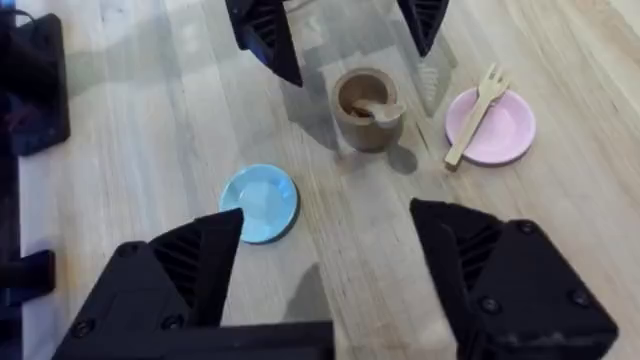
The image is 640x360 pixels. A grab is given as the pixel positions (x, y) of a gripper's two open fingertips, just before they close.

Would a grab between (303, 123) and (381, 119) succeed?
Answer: No

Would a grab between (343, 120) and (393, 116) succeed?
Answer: No

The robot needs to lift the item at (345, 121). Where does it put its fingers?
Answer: [[323, 114], [408, 100]]

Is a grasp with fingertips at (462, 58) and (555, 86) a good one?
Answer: No

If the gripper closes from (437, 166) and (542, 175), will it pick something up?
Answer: No

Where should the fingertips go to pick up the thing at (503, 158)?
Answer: [[438, 118], [539, 121]]

